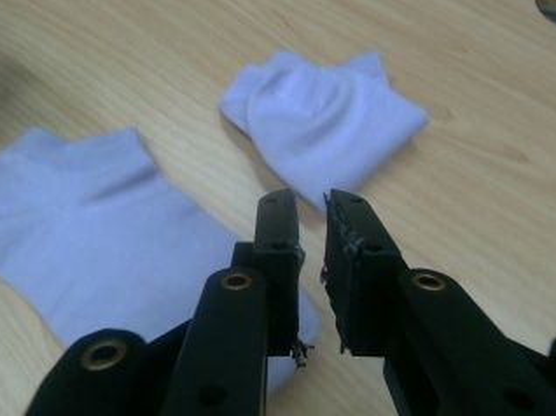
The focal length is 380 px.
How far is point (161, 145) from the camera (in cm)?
20.6
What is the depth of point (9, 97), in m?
0.214
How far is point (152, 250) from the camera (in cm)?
17.4
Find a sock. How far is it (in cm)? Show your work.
Pixel: (67, 219)
Endpoints: (31, 304), (148, 157)
Apparent size = √((148 - 31)² + (304 - 157)²) = 188 px
Actual size ≈ 8.2 cm
Distance from the camera = focal length × actual size / apparent size = 380 × 8.2 / 188 = 16.6 cm
